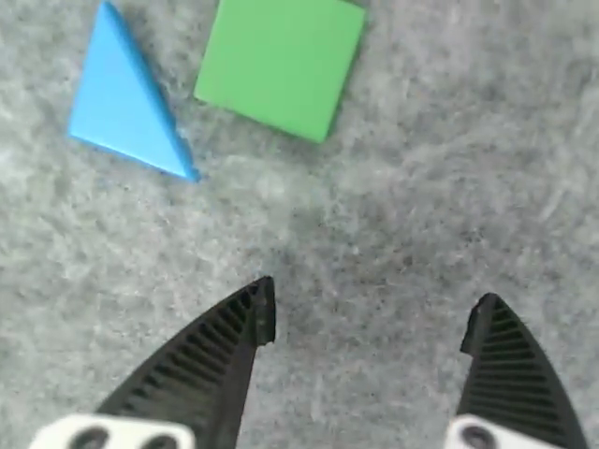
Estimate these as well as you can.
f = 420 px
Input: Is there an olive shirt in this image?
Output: No
Input: Where in the image can you see the green square?
Output: <281, 65>
Input: Tell me how far into the scene point <328, 192> sits, measured from the camera. Use centimetres.
Output: 12.2
